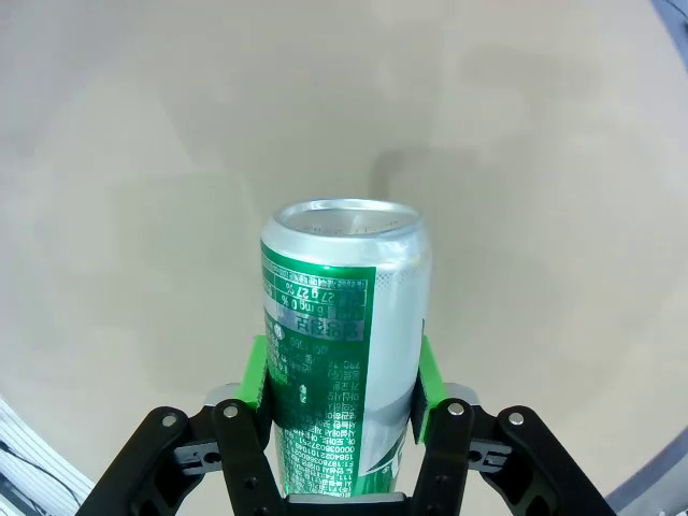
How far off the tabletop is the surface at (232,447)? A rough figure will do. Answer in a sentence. It's 130 mm up.
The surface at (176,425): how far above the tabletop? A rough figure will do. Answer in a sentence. Its height is 123 mm.
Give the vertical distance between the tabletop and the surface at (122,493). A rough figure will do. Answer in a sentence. It's 148 mm up.
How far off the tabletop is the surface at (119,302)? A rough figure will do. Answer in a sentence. Its height is 0 mm.
